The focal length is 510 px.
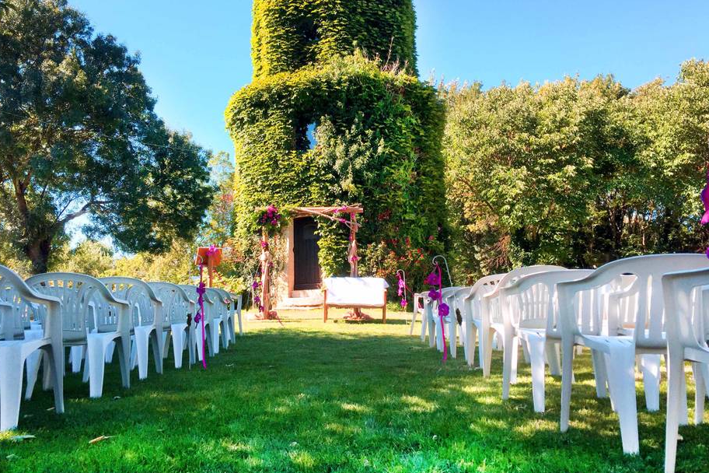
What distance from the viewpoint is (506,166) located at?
18.5 meters

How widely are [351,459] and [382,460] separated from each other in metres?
0.13

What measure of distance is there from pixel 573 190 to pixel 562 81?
269 inches

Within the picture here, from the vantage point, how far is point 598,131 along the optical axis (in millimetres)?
17848

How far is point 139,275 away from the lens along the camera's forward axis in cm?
3056

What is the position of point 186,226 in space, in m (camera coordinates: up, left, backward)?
(0.27, 4.69, -14.16)

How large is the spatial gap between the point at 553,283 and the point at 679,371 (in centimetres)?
107

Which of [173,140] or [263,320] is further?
[173,140]

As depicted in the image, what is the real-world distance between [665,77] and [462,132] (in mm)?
10288

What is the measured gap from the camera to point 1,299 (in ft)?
12.0

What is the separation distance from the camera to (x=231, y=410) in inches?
122

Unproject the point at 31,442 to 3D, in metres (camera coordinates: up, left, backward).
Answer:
(-1.00, 1.57, -2.46)

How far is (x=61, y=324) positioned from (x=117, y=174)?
1049 centimetres

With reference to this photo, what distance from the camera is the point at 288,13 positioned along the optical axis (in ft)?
53.1

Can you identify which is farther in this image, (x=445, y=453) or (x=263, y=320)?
(x=263, y=320)

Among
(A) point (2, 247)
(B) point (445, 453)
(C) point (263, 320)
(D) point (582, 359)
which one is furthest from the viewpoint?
(A) point (2, 247)

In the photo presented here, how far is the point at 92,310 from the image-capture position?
15.4ft

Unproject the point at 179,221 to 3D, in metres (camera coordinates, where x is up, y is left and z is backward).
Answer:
(0.42, 4.84, -14.02)

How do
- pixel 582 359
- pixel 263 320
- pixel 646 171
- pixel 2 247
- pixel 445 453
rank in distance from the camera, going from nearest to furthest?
pixel 445 453
pixel 582 359
pixel 263 320
pixel 2 247
pixel 646 171

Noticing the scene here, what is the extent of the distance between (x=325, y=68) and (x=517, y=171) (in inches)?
298

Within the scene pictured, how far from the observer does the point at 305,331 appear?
859 cm

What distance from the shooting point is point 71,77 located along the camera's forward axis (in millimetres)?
11474

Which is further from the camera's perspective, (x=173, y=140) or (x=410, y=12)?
(x=410, y=12)
